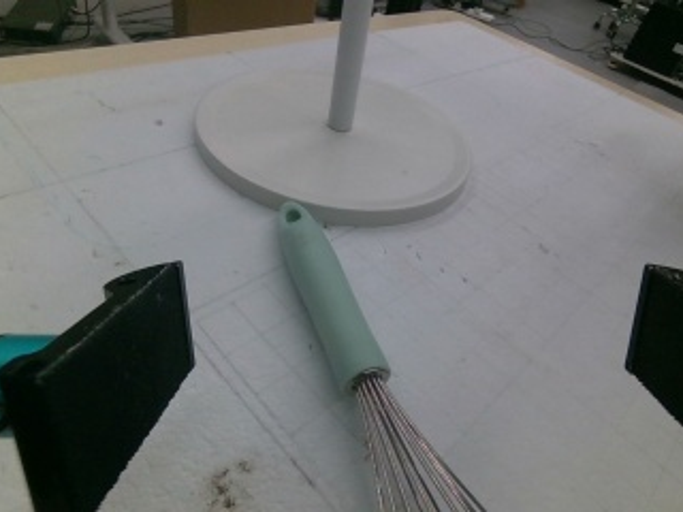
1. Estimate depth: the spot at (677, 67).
Approx. 259.7 centimetres
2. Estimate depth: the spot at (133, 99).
Approx. 35.2 centimetres
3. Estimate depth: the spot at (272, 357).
Approx. 20.9 centimetres
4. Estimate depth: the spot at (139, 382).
Approx. 7.6 centimetres
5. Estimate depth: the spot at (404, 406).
Approx. 20.2 centimetres
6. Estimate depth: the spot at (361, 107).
Approx. 38.4 centimetres
